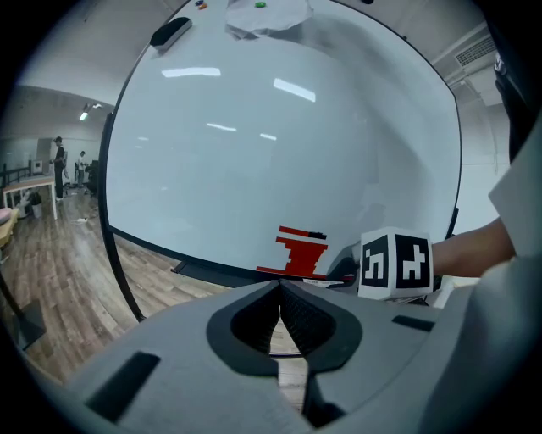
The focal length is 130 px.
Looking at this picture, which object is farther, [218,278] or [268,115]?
[218,278]

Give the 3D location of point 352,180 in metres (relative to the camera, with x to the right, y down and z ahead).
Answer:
(0.145, -0.066, 0.211)

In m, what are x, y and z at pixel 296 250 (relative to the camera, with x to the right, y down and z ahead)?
(0.043, 0.065, 0.239)

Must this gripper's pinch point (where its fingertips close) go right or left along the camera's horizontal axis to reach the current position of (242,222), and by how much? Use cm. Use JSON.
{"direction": "left", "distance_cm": 6.4}

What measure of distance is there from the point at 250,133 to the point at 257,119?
2.7cm

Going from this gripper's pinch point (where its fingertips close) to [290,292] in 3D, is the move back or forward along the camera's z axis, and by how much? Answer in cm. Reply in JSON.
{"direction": "back", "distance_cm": 2.3}

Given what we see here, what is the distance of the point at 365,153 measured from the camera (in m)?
0.199

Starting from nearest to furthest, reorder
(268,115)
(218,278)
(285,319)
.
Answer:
(285,319)
(268,115)
(218,278)

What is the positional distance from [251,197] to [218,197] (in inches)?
2.24

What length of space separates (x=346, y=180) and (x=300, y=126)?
12.4 centimetres

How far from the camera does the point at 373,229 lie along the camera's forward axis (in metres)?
0.237

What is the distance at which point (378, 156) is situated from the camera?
20.0 centimetres

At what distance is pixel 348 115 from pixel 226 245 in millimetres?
336

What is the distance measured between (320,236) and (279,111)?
0.233m

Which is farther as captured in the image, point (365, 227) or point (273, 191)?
point (365, 227)

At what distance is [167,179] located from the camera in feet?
0.646

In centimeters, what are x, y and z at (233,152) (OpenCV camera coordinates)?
(-6.7, -10.7, 19.2)

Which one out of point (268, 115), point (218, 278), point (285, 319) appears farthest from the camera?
point (218, 278)

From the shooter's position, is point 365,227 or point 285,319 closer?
point 285,319

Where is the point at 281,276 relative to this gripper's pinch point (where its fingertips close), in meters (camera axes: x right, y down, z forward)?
(0.007, 0.072, 0.143)

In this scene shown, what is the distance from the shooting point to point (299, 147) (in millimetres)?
194

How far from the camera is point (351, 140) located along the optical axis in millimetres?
192

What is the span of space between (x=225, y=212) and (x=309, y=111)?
22.9cm

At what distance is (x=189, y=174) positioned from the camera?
7.78 inches

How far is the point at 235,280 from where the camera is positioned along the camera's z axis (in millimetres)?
223

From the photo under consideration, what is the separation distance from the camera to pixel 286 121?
0.183m

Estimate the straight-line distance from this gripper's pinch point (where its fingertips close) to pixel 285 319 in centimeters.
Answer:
3.8
